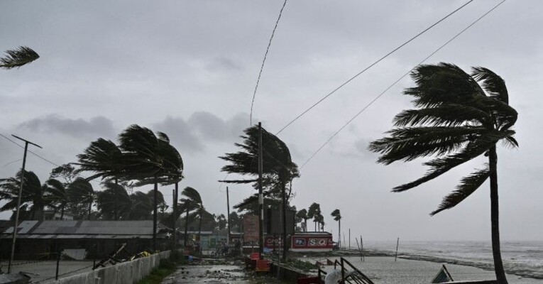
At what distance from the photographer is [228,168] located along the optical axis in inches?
1195

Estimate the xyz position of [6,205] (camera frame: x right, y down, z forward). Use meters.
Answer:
(-31.72, 7.61, 48.72)

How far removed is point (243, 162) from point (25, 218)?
3746cm

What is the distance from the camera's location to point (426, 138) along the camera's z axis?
29.2 ft

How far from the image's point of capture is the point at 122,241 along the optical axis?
35.2 metres

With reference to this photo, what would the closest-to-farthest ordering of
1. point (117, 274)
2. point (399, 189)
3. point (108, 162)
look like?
point (399, 189)
point (117, 274)
point (108, 162)

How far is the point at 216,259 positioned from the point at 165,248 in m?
5.35

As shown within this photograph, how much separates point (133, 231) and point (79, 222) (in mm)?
6276

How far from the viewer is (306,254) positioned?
52.9m

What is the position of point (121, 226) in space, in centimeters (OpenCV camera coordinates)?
(-1399, 789, 3781)

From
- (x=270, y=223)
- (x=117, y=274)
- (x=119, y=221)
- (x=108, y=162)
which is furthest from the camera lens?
(x=119, y=221)

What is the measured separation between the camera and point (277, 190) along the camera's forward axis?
35.6 m

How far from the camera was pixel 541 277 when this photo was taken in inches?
1183

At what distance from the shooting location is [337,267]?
3322 centimetres

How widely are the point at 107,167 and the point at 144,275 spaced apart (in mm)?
12231

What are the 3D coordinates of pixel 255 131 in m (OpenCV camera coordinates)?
(-1.17, -0.74, 29.09)

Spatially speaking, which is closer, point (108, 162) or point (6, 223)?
point (108, 162)

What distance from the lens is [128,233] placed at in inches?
1423

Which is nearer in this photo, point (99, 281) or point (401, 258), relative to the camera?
point (99, 281)

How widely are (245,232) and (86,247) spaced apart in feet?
47.3

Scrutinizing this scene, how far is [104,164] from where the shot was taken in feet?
86.8

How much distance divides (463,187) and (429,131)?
54.0 inches

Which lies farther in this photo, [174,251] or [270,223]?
[174,251]
